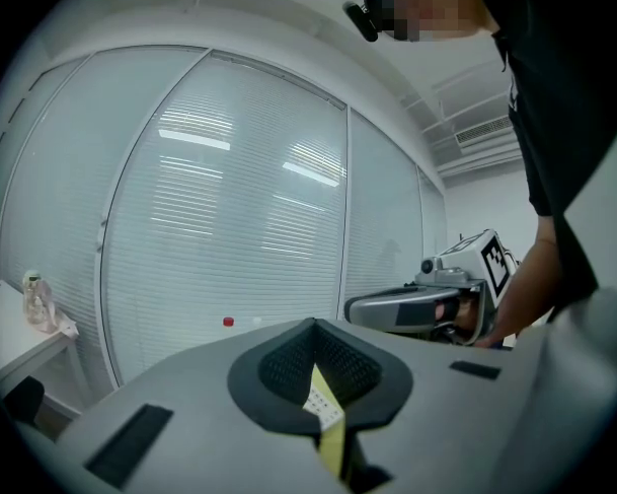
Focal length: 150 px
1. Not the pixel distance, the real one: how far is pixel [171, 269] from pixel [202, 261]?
0.126 m
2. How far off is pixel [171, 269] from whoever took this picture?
0.471 m
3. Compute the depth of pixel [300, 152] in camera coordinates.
0.738 m
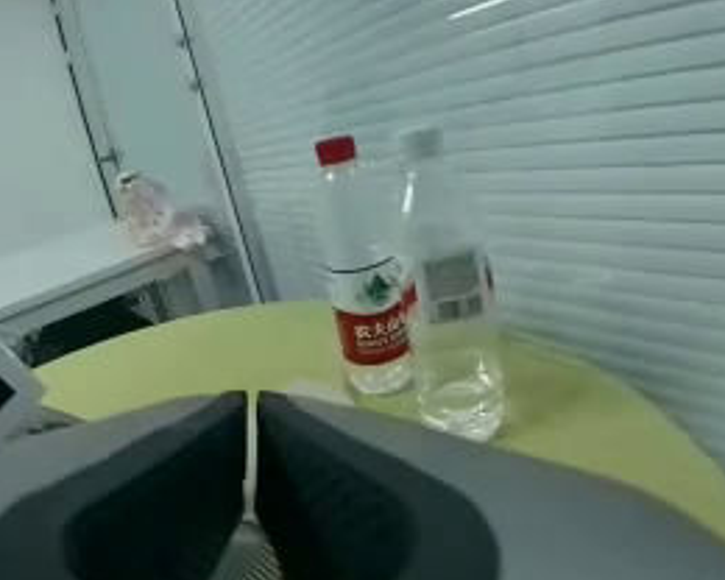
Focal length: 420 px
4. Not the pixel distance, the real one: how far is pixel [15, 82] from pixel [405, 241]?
2.823 m
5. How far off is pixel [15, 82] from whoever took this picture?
1.758 m
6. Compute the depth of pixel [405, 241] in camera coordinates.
0.272 m
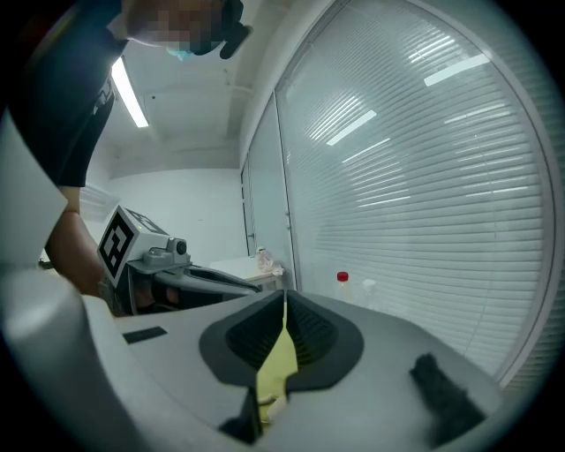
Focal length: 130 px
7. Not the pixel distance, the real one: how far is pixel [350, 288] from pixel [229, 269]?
1.081 m
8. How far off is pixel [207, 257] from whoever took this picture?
2.406 m
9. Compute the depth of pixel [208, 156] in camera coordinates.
2.535 m
